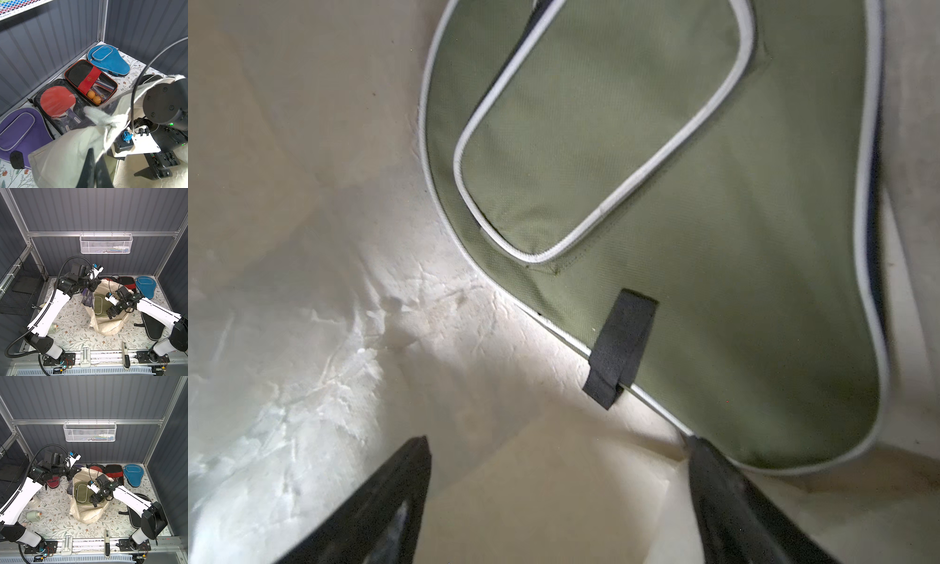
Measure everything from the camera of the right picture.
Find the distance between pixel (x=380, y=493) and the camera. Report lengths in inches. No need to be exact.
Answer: roughly 3 inches
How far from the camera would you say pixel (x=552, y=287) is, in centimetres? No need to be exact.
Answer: roughly 20 centimetres
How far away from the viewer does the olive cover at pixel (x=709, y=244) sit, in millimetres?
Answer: roughly 162 millimetres
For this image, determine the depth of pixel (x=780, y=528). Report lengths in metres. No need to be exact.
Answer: roughly 0.07 metres
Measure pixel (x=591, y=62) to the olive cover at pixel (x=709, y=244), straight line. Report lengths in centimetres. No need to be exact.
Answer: roughly 11 centimetres
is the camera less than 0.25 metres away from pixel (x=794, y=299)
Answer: yes
